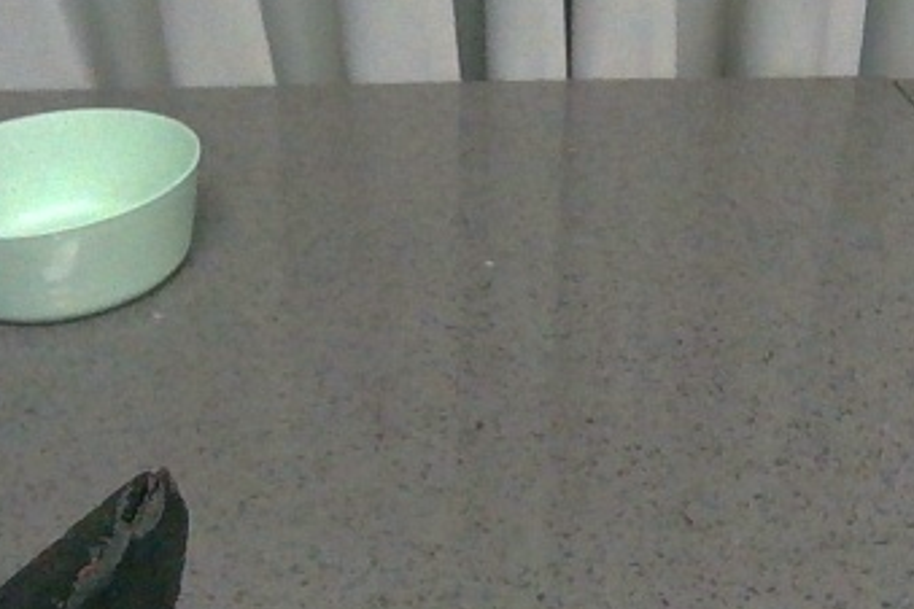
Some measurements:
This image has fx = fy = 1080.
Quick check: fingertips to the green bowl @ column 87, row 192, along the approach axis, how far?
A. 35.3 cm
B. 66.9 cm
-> A.
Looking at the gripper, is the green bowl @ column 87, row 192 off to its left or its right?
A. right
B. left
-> B.
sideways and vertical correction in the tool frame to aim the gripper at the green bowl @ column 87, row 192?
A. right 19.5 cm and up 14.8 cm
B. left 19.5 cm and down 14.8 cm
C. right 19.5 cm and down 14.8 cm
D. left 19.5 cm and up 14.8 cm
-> B.
